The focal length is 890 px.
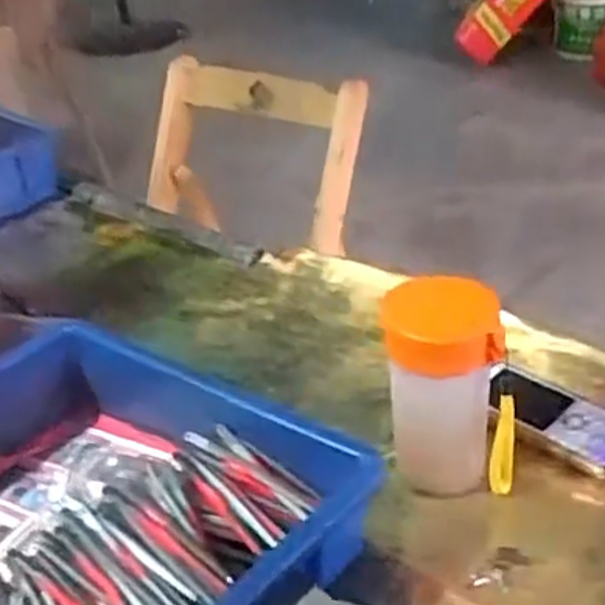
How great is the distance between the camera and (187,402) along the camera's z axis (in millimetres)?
590

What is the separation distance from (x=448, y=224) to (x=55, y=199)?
1167 mm

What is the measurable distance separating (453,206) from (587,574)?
150.7 centimetres

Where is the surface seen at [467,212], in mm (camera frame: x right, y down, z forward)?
(365, -199, 1958)

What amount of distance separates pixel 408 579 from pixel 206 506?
128mm

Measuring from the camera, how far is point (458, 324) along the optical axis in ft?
1.66

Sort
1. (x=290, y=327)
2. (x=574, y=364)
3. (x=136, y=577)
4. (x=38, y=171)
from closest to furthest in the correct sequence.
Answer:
1. (x=136, y=577)
2. (x=574, y=364)
3. (x=290, y=327)
4. (x=38, y=171)

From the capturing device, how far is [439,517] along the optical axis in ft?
1.81

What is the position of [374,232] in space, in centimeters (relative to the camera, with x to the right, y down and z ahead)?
(16.3, -15.8, 202.0)

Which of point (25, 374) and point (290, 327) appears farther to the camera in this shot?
point (290, 327)

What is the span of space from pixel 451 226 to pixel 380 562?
1.50 meters

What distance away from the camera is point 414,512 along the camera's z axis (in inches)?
22.03

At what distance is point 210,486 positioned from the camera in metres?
0.51

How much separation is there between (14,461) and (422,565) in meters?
0.29

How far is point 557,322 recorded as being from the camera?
69.21 inches

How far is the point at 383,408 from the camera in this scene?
0.64m

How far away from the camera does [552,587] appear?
50.8 centimetres

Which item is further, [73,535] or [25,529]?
[25,529]

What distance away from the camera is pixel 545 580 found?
0.51 m

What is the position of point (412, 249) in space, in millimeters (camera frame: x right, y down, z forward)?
(252, -120, 2017)

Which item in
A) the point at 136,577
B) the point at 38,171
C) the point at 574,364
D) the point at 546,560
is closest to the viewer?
the point at 136,577

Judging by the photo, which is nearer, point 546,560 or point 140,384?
point 546,560

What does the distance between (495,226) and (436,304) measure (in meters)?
1.48
